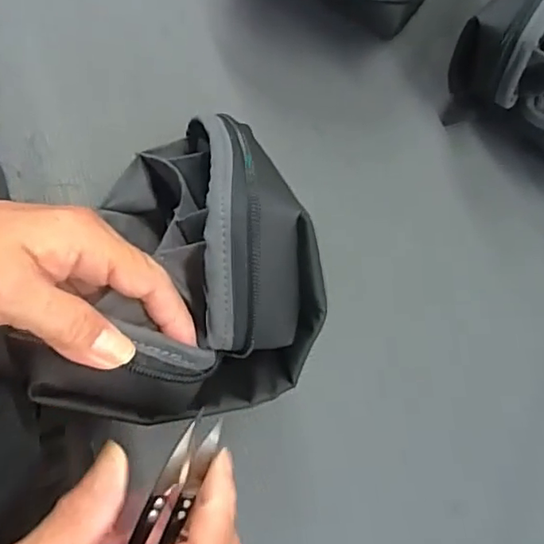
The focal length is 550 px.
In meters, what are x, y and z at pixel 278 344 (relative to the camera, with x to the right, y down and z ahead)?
(0.004, 0.032, 0.258)

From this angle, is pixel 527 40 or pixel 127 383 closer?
pixel 127 383

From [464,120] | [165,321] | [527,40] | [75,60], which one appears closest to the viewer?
[165,321]

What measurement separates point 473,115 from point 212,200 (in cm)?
24.9

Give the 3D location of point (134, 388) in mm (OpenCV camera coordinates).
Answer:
(-57, 47, 247)

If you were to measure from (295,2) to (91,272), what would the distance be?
0.289 metres

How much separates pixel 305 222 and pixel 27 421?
0.169m

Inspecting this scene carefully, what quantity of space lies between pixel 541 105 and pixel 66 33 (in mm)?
375

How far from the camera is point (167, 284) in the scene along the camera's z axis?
24.2 centimetres

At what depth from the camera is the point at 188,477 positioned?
238mm

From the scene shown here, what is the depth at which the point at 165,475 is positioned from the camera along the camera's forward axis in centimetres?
23.6

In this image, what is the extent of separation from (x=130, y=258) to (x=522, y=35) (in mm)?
251

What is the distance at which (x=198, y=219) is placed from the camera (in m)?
0.261

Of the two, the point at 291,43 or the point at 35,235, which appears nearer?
the point at 35,235

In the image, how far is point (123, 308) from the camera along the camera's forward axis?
0.249 m

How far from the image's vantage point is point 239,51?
424 millimetres

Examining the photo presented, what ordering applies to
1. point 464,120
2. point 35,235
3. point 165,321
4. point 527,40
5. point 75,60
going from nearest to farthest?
point 35,235 → point 165,321 → point 527,40 → point 464,120 → point 75,60

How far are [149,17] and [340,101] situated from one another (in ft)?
0.572

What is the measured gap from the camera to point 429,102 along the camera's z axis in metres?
0.403

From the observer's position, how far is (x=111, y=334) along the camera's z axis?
23.0cm

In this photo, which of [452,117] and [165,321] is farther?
[452,117]

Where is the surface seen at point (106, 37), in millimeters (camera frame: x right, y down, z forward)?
(-137, -194, 445)

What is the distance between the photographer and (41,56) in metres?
0.445
